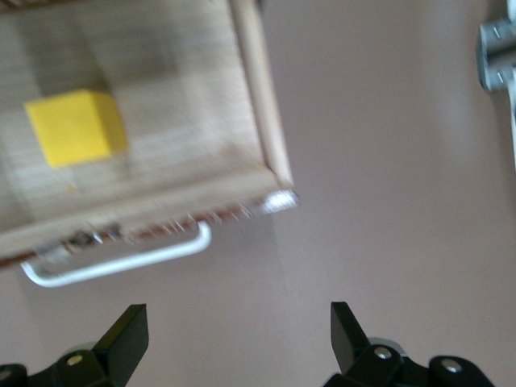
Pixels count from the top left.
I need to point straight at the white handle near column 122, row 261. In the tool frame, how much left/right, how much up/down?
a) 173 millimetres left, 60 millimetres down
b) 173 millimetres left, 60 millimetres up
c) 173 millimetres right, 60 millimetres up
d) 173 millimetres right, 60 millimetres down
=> a
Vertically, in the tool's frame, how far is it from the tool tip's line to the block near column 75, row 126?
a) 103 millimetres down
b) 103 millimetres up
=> b
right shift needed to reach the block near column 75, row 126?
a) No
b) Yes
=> a
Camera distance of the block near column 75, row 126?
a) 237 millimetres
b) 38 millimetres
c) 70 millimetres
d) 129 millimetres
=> a
